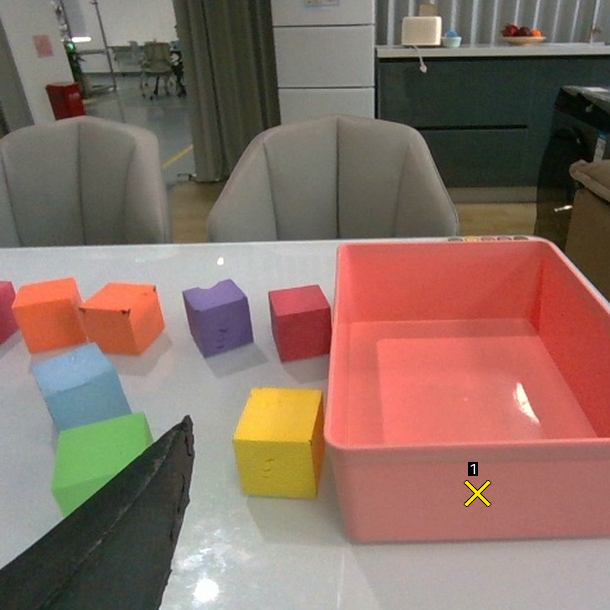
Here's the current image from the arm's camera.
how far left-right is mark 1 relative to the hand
About 0.08m to the right, I think.
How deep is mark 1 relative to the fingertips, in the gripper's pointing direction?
Still 0.16m.
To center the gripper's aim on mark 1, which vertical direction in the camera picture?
It's down.
